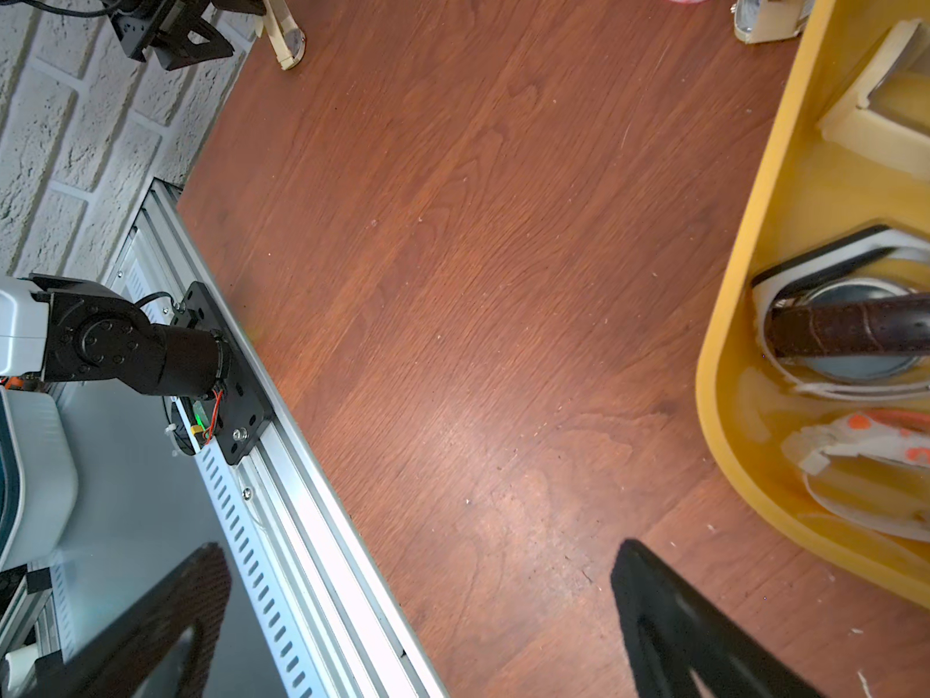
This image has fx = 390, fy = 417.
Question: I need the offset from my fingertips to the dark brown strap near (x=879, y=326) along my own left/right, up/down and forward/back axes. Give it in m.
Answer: right: 0.140 m, up: 0.038 m, forward: 0.050 m

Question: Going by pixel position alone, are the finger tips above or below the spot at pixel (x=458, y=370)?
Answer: below

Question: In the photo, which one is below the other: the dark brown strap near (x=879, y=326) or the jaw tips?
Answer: the jaw tips

